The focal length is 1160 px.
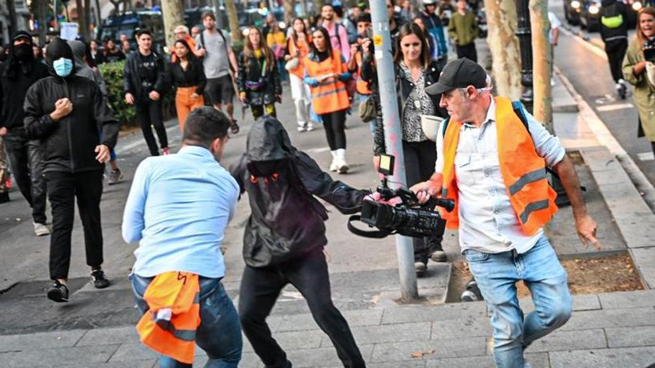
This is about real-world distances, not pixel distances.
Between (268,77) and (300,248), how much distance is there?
9.27 m

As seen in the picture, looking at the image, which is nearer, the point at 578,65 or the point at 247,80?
the point at 247,80

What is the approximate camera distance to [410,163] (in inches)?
324

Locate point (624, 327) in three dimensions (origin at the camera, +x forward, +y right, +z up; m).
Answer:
(6.25, 1.60, -0.77)

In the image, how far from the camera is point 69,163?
326 inches

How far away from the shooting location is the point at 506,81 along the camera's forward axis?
466 inches

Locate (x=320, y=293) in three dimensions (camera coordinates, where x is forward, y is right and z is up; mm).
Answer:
(5534, -35, -522)

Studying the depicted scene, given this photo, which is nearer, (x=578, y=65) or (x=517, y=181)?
(x=517, y=181)

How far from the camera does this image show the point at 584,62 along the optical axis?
88.9 ft

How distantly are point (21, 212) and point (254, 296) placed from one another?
24.1 feet

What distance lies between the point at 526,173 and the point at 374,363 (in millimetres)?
1612

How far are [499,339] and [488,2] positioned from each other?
705 centimetres

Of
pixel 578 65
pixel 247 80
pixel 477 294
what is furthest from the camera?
pixel 578 65

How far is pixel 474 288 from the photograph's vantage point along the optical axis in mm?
7328

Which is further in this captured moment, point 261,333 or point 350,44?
point 350,44

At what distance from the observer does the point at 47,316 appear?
8045 millimetres

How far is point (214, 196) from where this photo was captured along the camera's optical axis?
4761 mm

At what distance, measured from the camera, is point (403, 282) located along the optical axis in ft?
23.9

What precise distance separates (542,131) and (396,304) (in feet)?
7.81

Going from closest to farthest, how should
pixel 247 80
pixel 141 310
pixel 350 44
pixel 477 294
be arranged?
pixel 141 310 < pixel 477 294 < pixel 247 80 < pixel 350 44

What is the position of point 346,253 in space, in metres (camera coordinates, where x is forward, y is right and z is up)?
(9.05, 0.15, -0.54)

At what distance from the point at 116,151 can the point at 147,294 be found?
42.3 feet

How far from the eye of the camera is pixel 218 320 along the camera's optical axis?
475cm
